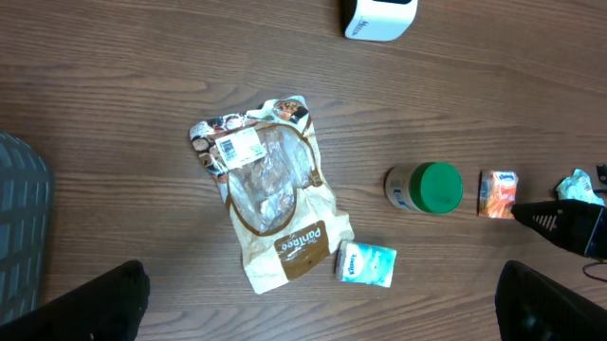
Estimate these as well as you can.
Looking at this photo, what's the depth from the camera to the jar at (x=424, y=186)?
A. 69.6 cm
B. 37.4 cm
B. 37.4 cm
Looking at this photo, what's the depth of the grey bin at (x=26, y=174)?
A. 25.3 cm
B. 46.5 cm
A. 25.3 cm
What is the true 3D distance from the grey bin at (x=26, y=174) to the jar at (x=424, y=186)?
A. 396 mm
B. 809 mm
A. 396 mm
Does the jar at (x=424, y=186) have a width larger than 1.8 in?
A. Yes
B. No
A. Yes
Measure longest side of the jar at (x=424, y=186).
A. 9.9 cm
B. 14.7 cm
A. 9.9 cm
